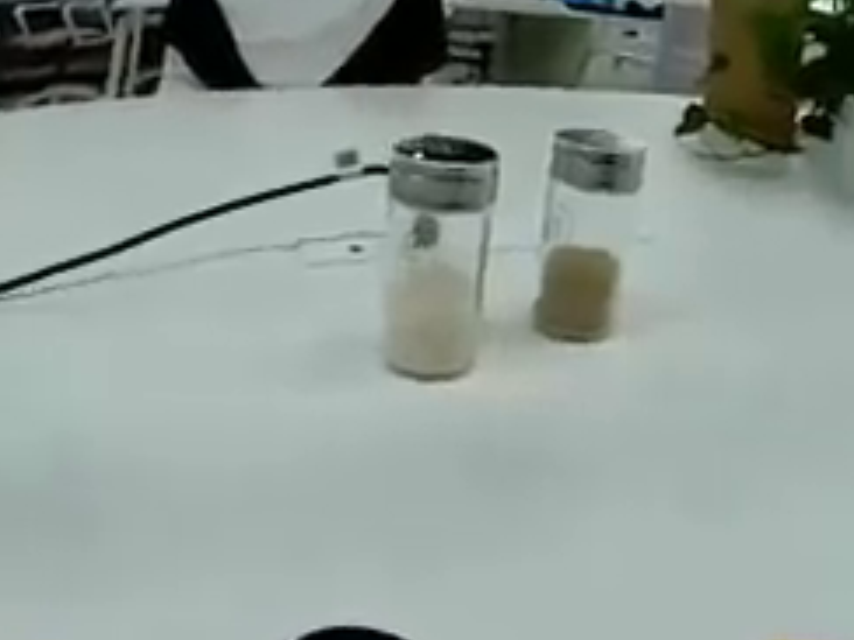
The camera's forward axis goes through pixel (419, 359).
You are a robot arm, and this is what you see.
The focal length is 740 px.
Prompt: How is the seasoning bottle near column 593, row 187 positioned relative to the camera? Give its x, y, z in cm, where the axes are x forward, y right, z up.
Response: 40.0, 9.7, 8.6

